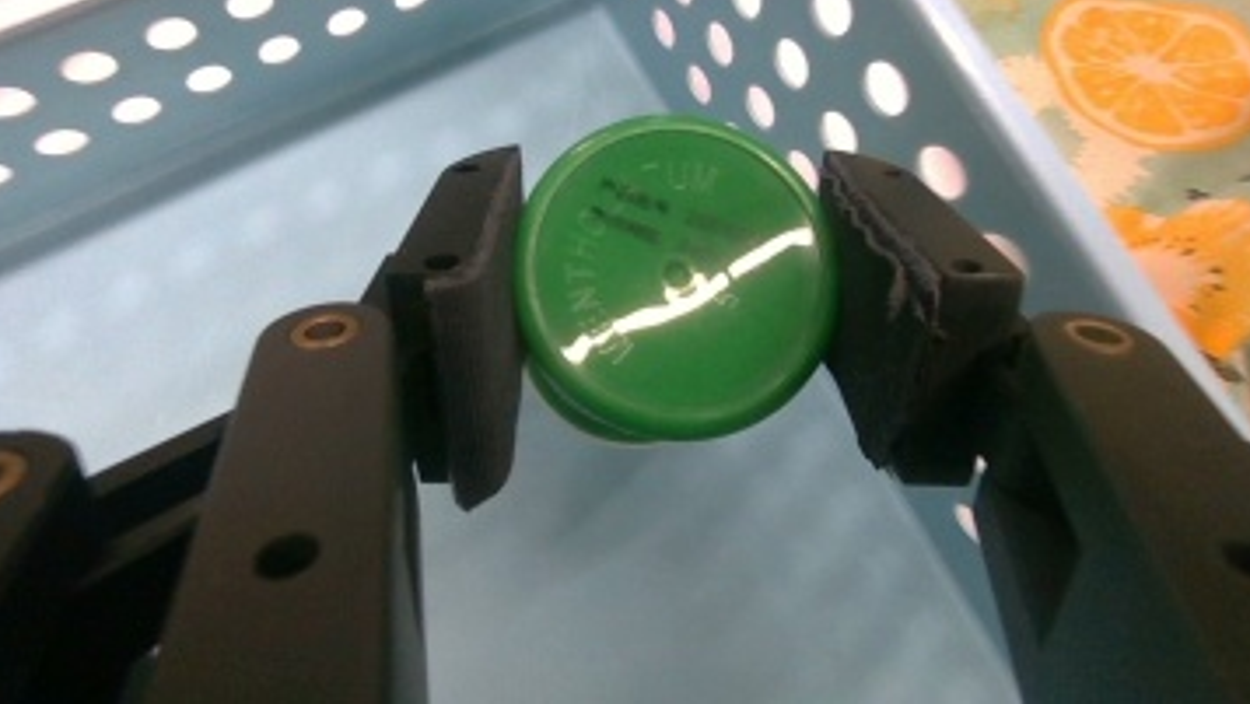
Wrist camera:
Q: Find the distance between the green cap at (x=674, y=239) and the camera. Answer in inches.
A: Somewhere near 3.6 in.
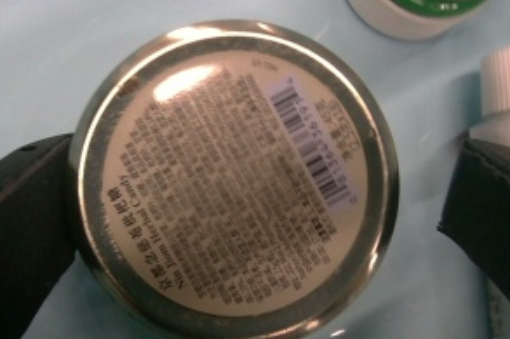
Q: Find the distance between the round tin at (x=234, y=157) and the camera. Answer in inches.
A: Somewhere near 3.1 in.
